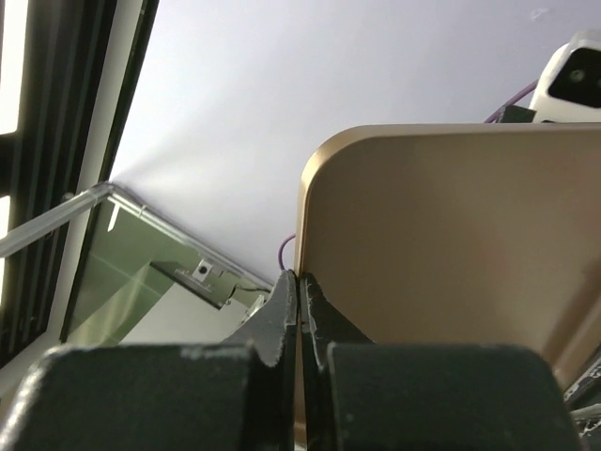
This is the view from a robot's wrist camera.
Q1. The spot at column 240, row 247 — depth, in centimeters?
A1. 104 cm from the camera.

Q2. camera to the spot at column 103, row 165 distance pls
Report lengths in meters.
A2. The camera is 2.90 m from the spot at column 103, row 165.

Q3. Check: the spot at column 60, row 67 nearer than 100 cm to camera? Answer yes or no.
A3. no

